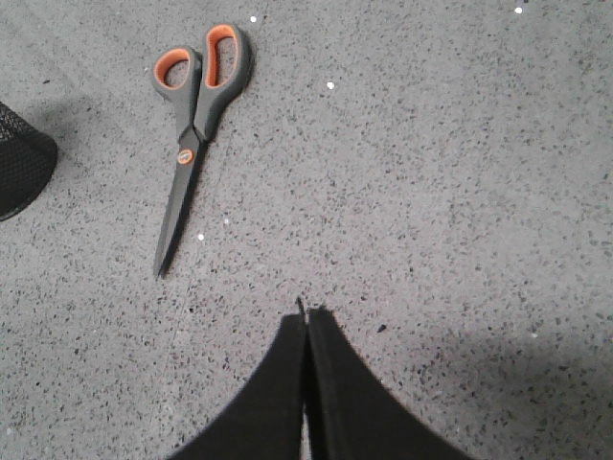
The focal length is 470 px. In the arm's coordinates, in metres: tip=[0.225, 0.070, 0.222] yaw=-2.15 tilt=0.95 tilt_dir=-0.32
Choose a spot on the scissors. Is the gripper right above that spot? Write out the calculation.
Scissors: pixel (201, 98)
Going straight down, the gripper lands at: (400, 412)
Error right in the picture ≈ -0.105 m
Error up in the picture ≈ 0.206 m
Picture right, in the arm's axes = (cos(yaw), sin(yaw)) = (cos(-2.15), sin(-2.15)) = (-0.547, -0.837)
Picture up, in the arm's axes = (-sin(yaw), cos(yaw)) = (0.837, -0.547)
Move = error right × picture right + error up × picture up = -0.105 × (-0.547, -0.837) + 0.206 × (0.837, -0.547) = (0.230, -0.025) m
New position = tip + move = (0.225, 0.070) + (0.230, -0.025) = (0.455, 0.045) m
Length of the move = √(0.230² + (-0.025)²) = 0.231 m
Lined up (within 0.02 m)? 0.231 ≥ 0.02, so no
